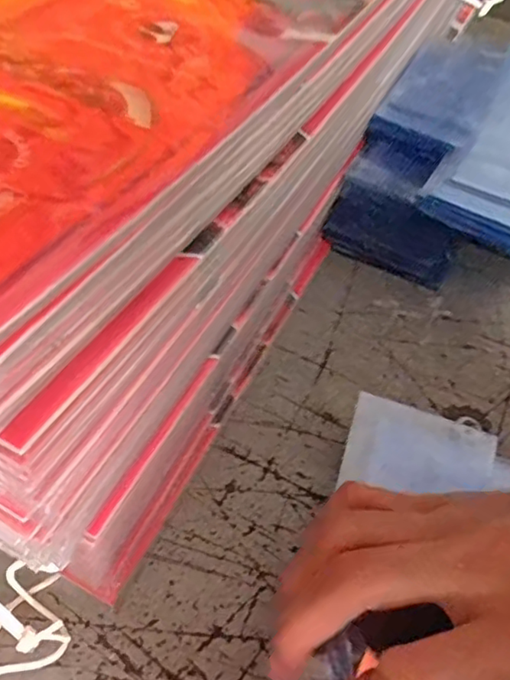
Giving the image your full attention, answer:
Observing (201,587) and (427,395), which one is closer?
(201,587)

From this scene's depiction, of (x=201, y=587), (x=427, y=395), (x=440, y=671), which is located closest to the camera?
(x=440, y=671)

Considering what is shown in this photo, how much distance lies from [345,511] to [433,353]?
145 mm

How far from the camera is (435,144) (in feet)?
1.149

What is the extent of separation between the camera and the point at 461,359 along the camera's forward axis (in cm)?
31.8

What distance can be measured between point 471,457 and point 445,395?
48 millimetres

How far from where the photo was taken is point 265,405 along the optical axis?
11.10 inches

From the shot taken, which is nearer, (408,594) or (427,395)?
(408,594)

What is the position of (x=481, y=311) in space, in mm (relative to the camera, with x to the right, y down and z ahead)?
(113, -9, 338)

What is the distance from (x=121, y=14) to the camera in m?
0.243

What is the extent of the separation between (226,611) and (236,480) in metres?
0.057

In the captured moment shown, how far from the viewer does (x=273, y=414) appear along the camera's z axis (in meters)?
0.279

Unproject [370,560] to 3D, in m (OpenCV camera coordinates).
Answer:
(0.033, 0.067, 0.173)

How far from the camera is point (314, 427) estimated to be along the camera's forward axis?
27.7cm

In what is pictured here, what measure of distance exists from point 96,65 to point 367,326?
0.588ft

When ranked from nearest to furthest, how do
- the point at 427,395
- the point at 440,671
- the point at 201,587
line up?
the point at 440,671
the point at 201,587
the point at 427,395

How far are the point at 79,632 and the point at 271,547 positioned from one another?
0.277 feet

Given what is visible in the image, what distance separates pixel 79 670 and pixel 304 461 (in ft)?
0.424

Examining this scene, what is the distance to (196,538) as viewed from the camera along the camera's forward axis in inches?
9.18

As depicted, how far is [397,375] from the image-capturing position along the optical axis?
0.304 meters

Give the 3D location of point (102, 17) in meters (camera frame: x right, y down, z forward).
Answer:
(-0.061, -0.119, 0.241)

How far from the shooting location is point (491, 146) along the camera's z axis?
35.1cm
